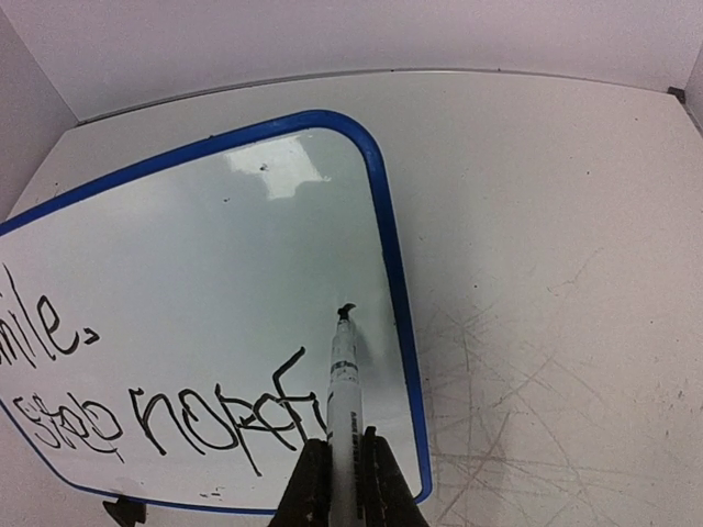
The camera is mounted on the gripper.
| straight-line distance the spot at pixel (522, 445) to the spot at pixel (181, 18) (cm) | 65.7 |
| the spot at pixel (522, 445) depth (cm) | 21.5 |
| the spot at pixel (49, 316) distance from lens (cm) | 14.9 |
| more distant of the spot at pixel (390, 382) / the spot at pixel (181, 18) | spot at pixel (181, 18) |
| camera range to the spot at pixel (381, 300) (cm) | 13.3 |
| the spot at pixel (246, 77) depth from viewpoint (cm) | 54.4 |
